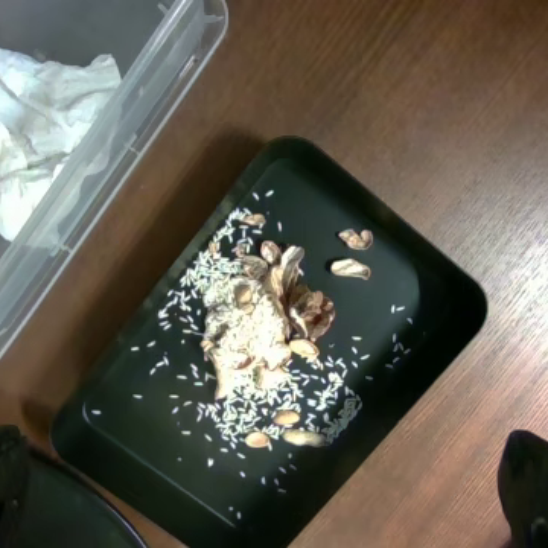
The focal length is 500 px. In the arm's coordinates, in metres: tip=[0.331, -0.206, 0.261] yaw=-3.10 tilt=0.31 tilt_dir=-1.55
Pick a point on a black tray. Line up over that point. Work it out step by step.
Black tray: pixel (117, 439)
Spot straight below the gripper: (259, 278)
Error right in the picture ≈ -0.106 m
Error up in the picture ≈ -0.127 m
Picture right, in the arm's axes = (cos(yaw), sin(yaw)) = (cos(-3.10), sin(-3.10)) = (-0.999, -0.042)
Picture up, in the arm's axes = (-sin(yaw), cos(yaw)) = (0.042, -0.999)
Move = error right × picture right + error up × picture up = -0.106 × (-0.999, -0.042) + (-0.127) × (0.042, -0.999) = (0.101, 0.131) m
Target = tip + move = (0.331, -0.206) + (0.101, 0.131) = (0.432, -0.075) m
Distance to move = √(0.101² + 0.131²) = 0.165 m
Lined up already (within 0.02 m)? 0.165 ≥ 0.02, so no
